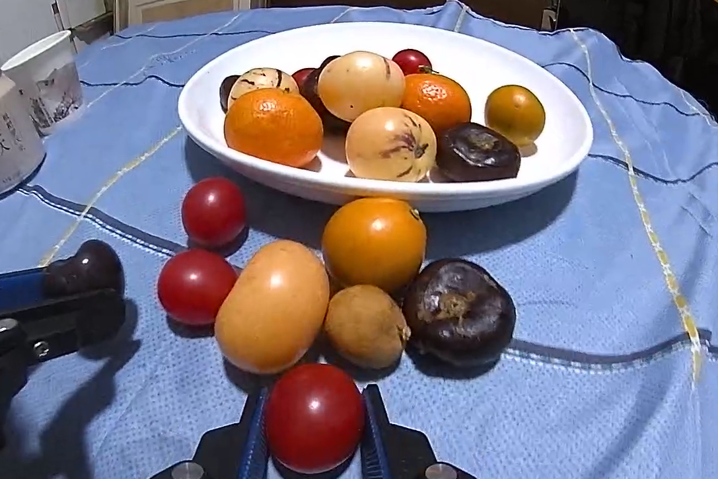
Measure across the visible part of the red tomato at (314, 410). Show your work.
True size ≈ 3.1 cm
Edge pixels: (314, 363), (314, 473)
Size in the image = 473 − 363 = 110 px
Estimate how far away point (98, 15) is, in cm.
112.9
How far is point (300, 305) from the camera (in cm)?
12.1
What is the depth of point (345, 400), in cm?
10.7
